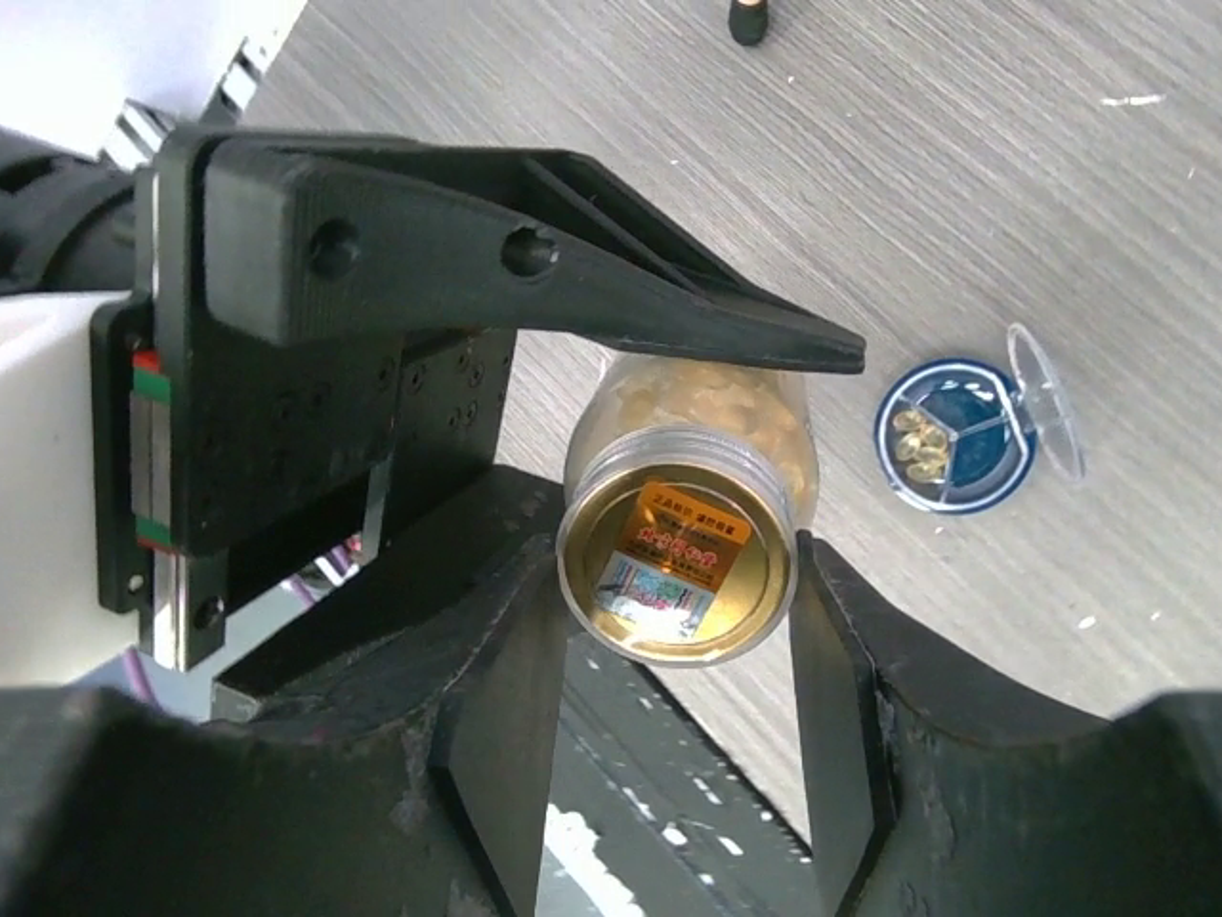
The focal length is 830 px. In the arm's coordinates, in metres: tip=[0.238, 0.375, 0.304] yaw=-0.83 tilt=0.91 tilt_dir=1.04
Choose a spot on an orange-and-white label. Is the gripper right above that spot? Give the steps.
Orange-and-white label: pixel (676, 570)
Where the gripper would land: (675, 554)
Gap right in the image ≈ 0.006 m
Gap up in the image ≈ 0.000 m
Image right, in the arm's axes = (cos(yaw), sin(yaw)) = (cos(-0.83), sin(-0.83)) = (0.675, -0.738)
Image up, in the arm's axes = (-sin(yaw), cos(yaw)) = (0.738, 0.675)
Move = gap right × image right + gap up × image up = 0.006 × (0.675, -0.738) + 0.000 × (0.738, 0.675) = (0.004, -0.004) m
Target = tip + move = (0.238, 0.375) + (0.004, -0.004) = (0.242, 0.371) m
Length of the move = √(0.004² + (-0.004)²) = 0.006 m
Lined up (within 0.02 m)? 0.006 < 0.02, so yes
